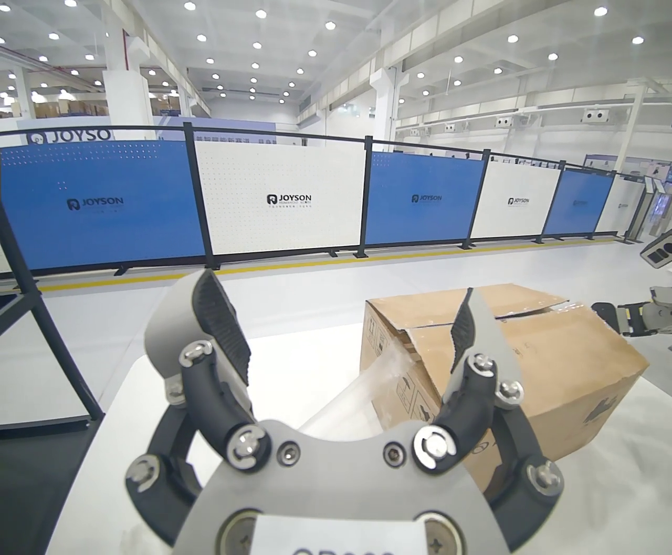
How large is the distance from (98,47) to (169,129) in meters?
4.297

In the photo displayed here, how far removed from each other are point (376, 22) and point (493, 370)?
8.222 metres

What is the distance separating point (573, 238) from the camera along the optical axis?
4017 millimetres

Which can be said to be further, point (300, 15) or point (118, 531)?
point (300, 15)

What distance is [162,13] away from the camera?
4029 millimetres

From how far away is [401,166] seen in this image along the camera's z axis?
8.295 feet

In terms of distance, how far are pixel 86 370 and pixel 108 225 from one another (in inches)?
50.63

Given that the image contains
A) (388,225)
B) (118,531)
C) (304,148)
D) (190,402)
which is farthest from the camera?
(388,225)

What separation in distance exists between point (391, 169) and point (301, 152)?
92.3 cm

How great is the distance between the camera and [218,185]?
6.799 ft

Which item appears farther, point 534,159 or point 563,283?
point 534,159

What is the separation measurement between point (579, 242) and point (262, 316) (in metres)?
4.978

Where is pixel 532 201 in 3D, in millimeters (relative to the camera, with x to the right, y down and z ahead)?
(2572, -1047, 3309)

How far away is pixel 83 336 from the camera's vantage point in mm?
1389

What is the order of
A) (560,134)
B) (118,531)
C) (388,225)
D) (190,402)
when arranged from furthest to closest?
(560,134) → (388,225) → (118,531) → (190,402)

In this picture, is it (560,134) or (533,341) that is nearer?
(533,341)

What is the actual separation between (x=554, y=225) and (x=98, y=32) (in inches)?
308.51

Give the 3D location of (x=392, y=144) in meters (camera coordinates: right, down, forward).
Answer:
(0.487, -1.307, 2.436)

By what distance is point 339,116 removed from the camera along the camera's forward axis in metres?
6.906

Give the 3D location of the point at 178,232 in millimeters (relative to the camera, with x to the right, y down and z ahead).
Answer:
(-1418, -396, 2111)

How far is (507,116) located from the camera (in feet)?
20.083

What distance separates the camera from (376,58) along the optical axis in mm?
6080

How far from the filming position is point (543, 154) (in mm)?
6077
